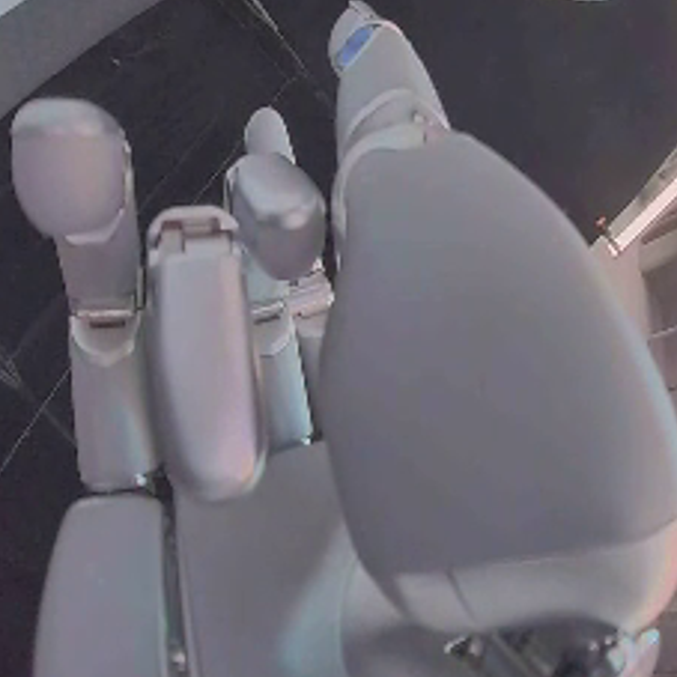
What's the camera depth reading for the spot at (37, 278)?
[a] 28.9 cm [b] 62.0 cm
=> b
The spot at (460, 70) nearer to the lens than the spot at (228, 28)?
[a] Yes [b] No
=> b
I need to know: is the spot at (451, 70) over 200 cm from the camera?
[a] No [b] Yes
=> a
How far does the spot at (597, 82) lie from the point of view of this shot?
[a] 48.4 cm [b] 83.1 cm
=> b
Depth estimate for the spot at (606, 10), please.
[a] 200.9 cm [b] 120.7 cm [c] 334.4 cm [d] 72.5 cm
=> d
